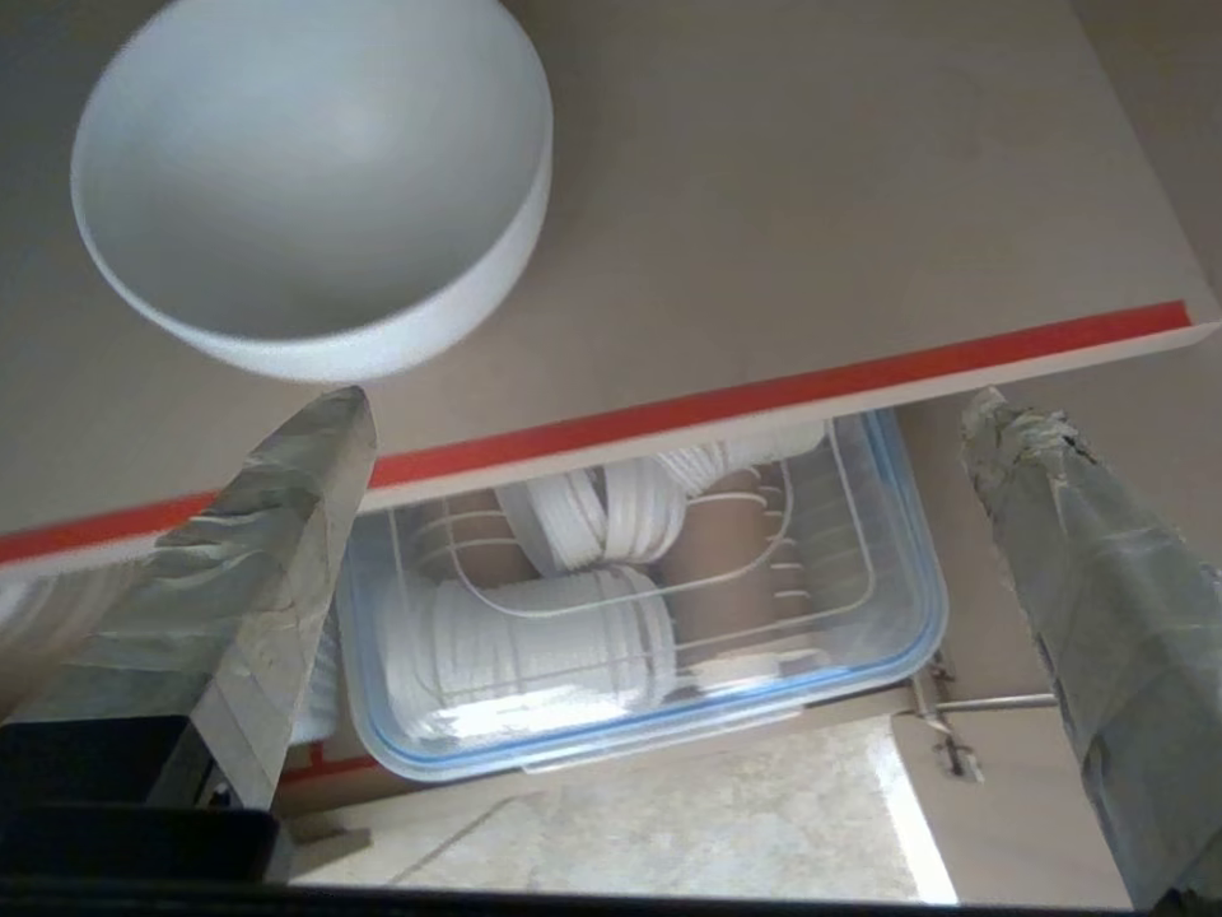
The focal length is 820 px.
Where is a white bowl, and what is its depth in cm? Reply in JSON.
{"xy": [311, 154], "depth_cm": 22.3}
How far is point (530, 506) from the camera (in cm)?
44.4
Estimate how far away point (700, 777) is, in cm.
66.6
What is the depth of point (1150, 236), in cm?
24.3
